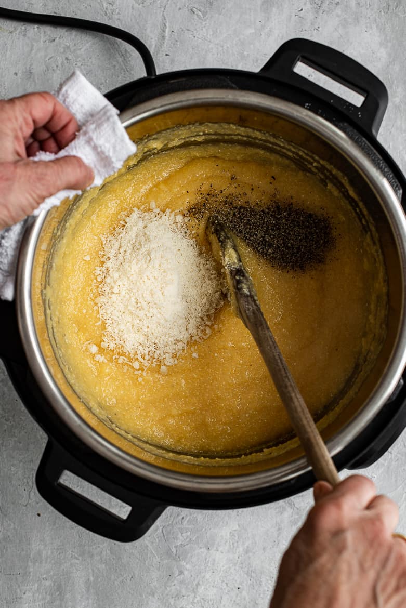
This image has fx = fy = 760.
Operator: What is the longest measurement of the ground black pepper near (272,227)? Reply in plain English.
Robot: Around 95 millimeters, longest side.
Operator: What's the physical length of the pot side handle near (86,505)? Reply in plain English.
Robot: I'd say 75 millimeters.
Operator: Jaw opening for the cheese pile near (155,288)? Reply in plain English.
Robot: About 80 millimeters.
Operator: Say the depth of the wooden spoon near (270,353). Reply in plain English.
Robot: The wooden spoon near (270,353) sits about 444 millimeters away.
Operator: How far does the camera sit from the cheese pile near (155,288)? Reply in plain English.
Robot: Roughly 490 millimeters from the viewpoint.
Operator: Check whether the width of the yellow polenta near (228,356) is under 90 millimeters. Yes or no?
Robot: no
